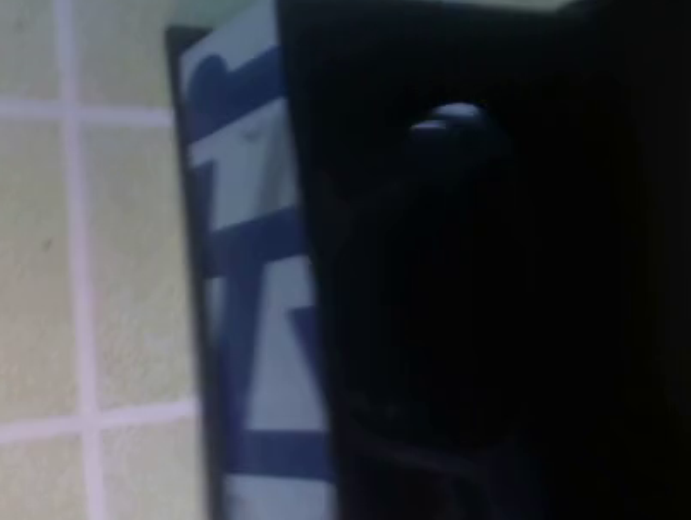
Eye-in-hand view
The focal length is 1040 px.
[INFO] straight-line distance the surface at (186, 199) to the surface at (486, 440): 0.065m
[INFO] the surface at (186, 199) depth value: 0.180m
[INFO] the surface at (609, 19) depth (from camera): 0.172m
